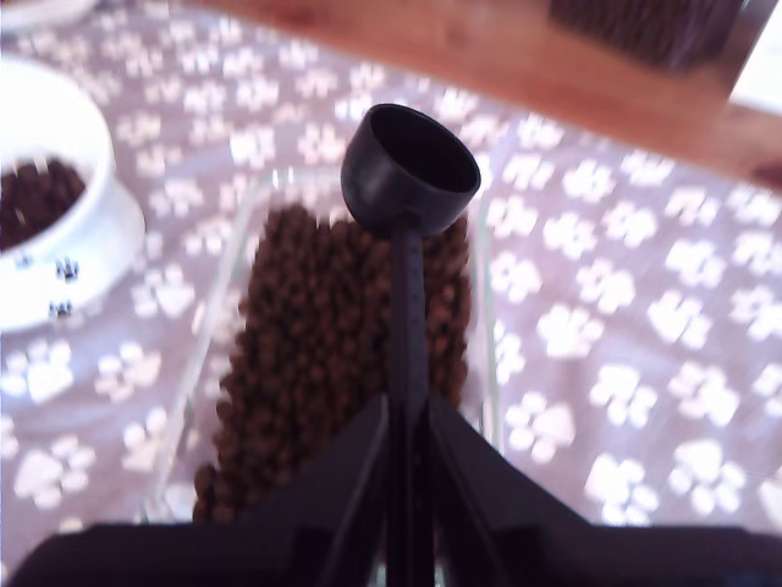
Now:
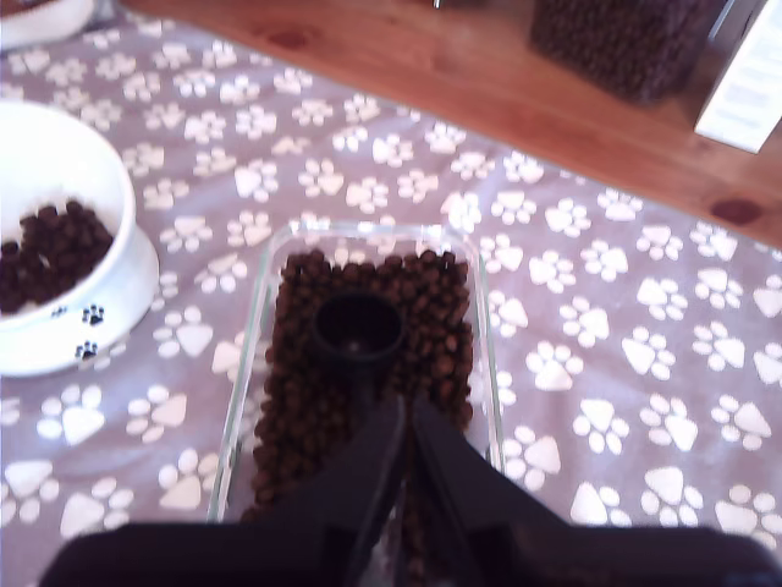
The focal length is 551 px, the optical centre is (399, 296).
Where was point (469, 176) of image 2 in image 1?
[480, 140]
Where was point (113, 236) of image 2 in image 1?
[86, 186]
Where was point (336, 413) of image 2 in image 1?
[314, 368]
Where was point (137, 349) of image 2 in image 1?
[114, 308]
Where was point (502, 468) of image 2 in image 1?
[503, 439]
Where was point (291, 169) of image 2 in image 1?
[290, 136]
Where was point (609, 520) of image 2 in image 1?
[631, 496]
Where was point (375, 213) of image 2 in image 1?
hidden
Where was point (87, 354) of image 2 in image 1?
[61, 313]
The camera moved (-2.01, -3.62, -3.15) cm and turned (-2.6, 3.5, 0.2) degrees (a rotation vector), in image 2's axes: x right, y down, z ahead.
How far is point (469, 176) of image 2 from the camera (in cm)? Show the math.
In image 1: (480, 140)
Lens distortion: small
With the camera's turn undone = (480, 140) rotated by (2.6, -3.5, -0.2) degrees = (446, 114)
Disparity in y = 114 - 176 = -62 px
Pixels from centre = 114 - 296 = -182 px
Depth = (focal length * move down - pixels from centre * move ahead) / disparity = (551 * (-3.62) - (-182) * (-3.15)) / (-62) = (-1994.62 - 573.3) / (-62) = -2567.92 / (-62) = 41.4 cm
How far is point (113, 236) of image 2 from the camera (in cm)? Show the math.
In image 1: (86, 186)
Lens distortion: small
With the camera's turn undone = (86, 186) rotated by (2.6, -3.5, -0.2) degrees = (36, 156)
Disparity in y = 156 - 236 = -80 px
Pixels from centre = 156 - 296 = -140 px
Depth = (focal length * move down - pixels from centre * move ahead) / disparity = (551 * (-3.62) - (-140) * (-3.15)) / (-80) = (-1994.62 - 441) / (-80) = -2435.62 / (-80) = 30.4 cm
